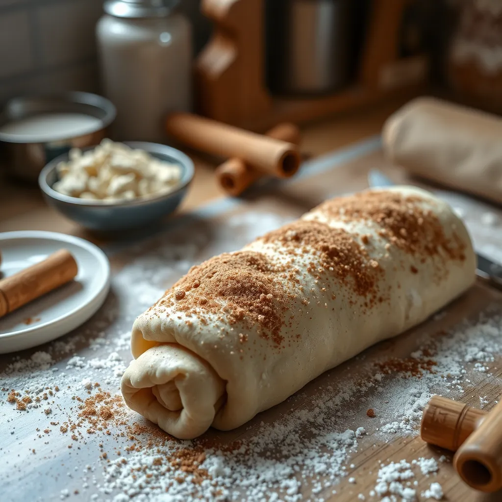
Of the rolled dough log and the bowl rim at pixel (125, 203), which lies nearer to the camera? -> the rolled dough log
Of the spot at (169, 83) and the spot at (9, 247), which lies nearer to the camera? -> the spot at (9, 247)
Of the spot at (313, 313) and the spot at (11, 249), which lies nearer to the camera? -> the spot at (313, 313)
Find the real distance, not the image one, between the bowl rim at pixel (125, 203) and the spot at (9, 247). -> 0.098 metres
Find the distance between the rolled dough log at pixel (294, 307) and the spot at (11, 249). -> 0.257 metres
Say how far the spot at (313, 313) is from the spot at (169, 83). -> 0.386 metres
